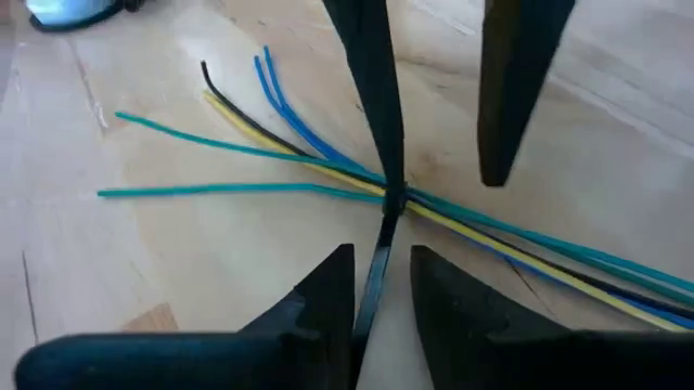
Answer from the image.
[request] Is the black ziptie at column 377, row 265 within a radius of 3 cm around the gripper fingertips?
Options: No | Yes
[reply] Yes
